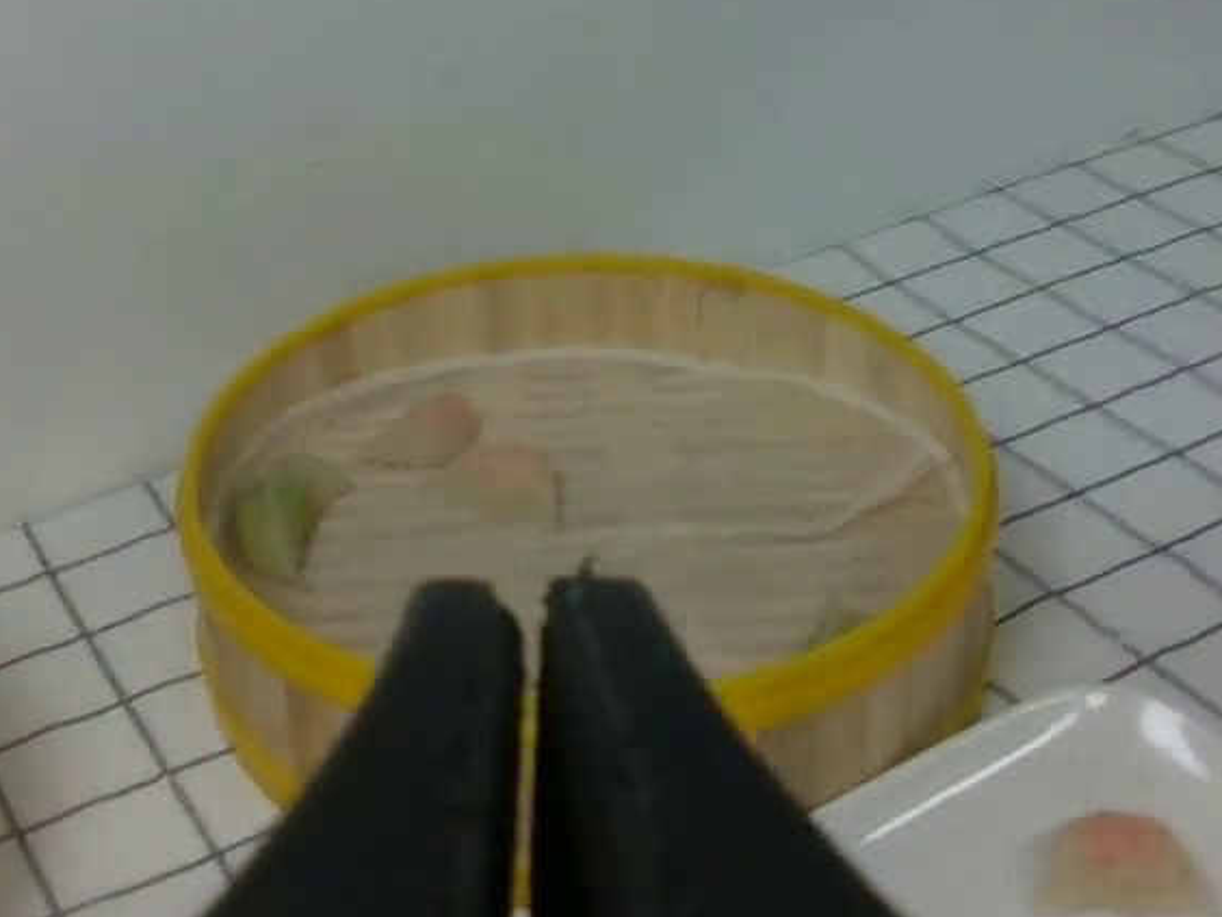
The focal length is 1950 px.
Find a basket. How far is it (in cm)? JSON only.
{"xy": [588, 274], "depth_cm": 73.3}
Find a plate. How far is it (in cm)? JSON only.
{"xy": [1043, 751], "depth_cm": 56.1}
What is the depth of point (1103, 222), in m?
0.897
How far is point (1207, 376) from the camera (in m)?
0.776
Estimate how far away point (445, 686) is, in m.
0.099
